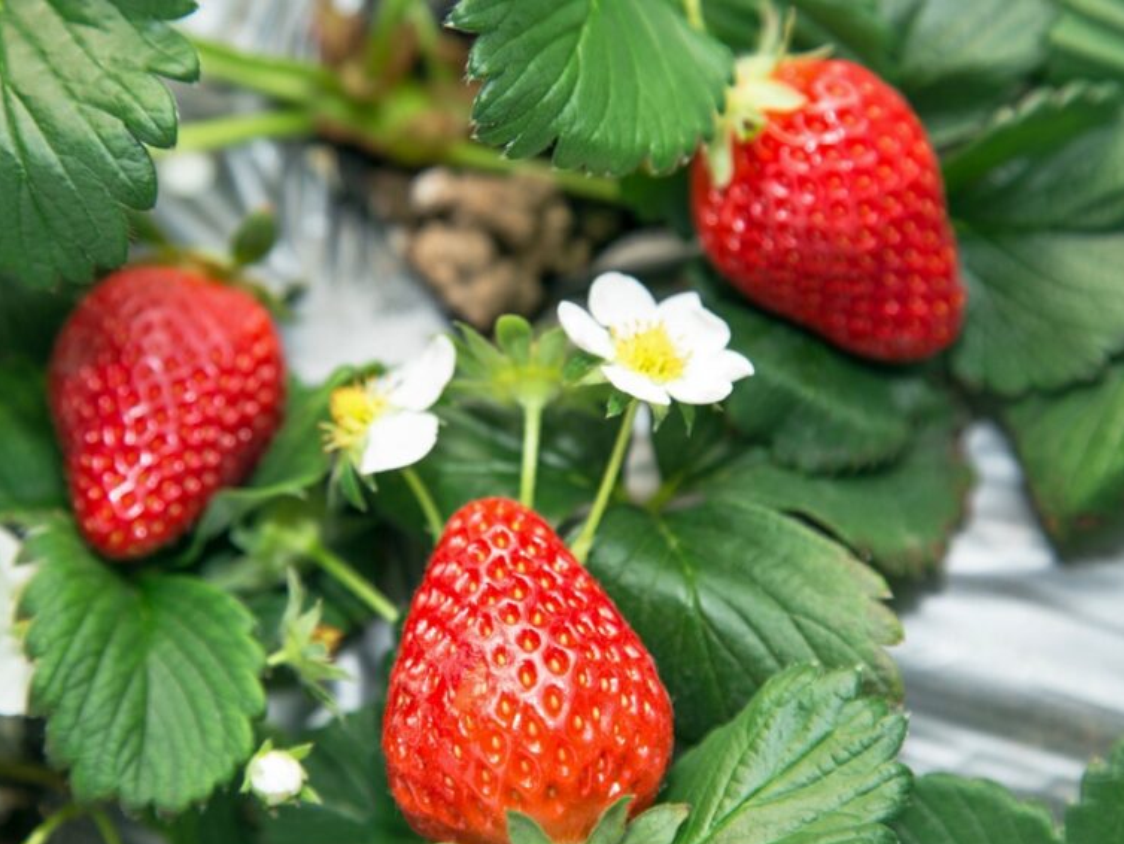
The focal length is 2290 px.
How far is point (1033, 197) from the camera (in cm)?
35.6
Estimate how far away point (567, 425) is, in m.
0.344
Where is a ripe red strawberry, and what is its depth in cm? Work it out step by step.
Location: (519, 689)
Endpoints: (492, 498), (555, 841)
Apparent size = sqrt((555 - 492)^2 + (841 - 498)^2) = 349 px
True size ≈ 4.4 cm
Distance = focal length * true size / apparent size = 2290 * 4.4 / 349 = 28.9 cm
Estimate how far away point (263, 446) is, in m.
0.352
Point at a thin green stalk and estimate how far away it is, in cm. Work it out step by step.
Location: (605, 485)
Endpoints: (579, 561), (637, 400)
Apparent size = sqrt((637 - 579)^2 + (561 - 400)^2) = 171 px
True size ≈ 2.4 cm
Distance = focal length * true size / apparent size = 2290 * 2.4 / 171 = 32.1 cm
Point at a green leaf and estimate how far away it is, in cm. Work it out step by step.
Location: (741, 603)
Endpoints: (589, 564), (899, 638)
Apparent size = sqrt((899 - 589)^2 + (638 - 564)^2) = 319 px
True size ≈ 4.4 cm
Distance = focal length * true size / apparent size = 2290 * 4.4 / 319 = 31.6 cm
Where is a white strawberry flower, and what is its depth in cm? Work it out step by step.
Location: (655, 343)
Endpoints: (562, 303), (741, 379)
Apparent size = sqrt((741 - 562)^2 + (379 - 303)^2) = 194 px
True size ≈ 2.6 cm
Distance = focal length * true size / apparent size = 2290 * 2.6 / 194 = 30.7 cm
